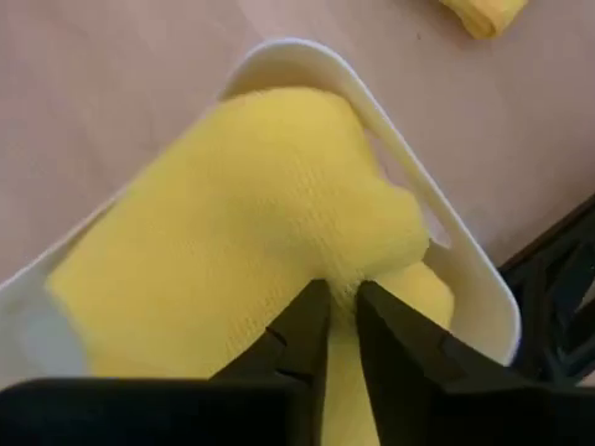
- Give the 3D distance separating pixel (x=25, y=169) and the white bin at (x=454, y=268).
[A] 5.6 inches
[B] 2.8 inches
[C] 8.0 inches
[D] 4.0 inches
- C
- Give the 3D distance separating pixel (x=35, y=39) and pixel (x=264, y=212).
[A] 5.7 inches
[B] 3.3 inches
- A
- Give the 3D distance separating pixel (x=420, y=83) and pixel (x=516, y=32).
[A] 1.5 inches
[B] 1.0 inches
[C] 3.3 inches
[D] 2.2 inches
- D
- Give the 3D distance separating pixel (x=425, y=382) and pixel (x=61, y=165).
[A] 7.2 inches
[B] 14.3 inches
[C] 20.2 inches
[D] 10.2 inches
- A
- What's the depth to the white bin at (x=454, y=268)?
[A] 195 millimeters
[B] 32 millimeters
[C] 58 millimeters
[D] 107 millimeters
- A
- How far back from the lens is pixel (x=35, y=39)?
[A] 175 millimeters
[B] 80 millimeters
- A
